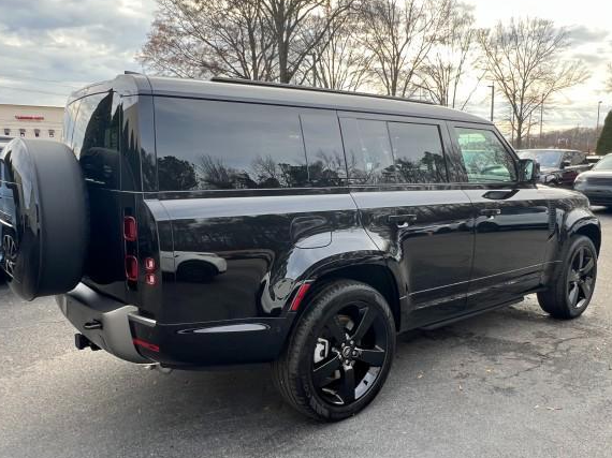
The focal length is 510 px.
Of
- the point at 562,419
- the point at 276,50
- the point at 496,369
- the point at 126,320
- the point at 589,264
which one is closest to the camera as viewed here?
the point at 126,320

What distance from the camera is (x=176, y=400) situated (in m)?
3.40

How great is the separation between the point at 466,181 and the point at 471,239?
47cm

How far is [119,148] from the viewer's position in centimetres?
259

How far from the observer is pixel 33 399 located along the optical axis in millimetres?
3389

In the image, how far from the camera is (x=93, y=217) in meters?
2.80

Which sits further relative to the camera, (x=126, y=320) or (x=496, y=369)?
(x=496, y=369)

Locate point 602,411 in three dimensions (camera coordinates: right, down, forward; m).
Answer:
(1.87, 1.15, 3.19)

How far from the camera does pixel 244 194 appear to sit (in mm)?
2709

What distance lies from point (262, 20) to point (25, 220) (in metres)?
22.5

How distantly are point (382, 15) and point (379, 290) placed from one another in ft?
82.2

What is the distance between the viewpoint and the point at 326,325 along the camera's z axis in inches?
118

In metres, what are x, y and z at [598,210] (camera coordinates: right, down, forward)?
(8.49, -0.53, 14.65)

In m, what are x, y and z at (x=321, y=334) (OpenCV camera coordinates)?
(0.09, 0.62, 3.02)

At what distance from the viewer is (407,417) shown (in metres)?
3.14

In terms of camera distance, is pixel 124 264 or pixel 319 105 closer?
pixel 124 264

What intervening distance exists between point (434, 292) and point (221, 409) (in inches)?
65.3

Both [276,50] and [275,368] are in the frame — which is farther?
[276,50]

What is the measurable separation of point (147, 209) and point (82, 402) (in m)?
1.68

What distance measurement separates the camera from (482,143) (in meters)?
4.25

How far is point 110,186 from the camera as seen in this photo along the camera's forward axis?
265 cm

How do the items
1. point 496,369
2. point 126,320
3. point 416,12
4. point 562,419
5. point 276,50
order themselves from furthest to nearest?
point 416,12 → point 276,50 → point 496,369 → point 562,419 → point 126,320

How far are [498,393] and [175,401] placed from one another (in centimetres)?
217
